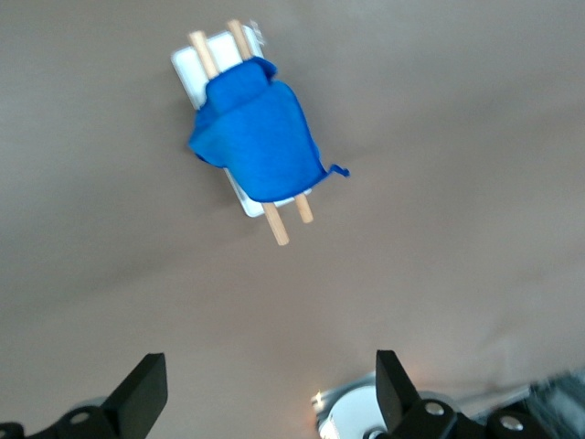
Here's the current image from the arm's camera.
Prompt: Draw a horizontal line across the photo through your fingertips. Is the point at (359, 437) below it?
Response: yes

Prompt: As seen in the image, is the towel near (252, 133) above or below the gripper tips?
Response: above

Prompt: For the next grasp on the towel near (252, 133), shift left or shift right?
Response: left

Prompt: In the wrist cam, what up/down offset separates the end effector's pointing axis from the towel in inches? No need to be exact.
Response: up by 5 inches

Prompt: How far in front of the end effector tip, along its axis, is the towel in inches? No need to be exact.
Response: 8 inches

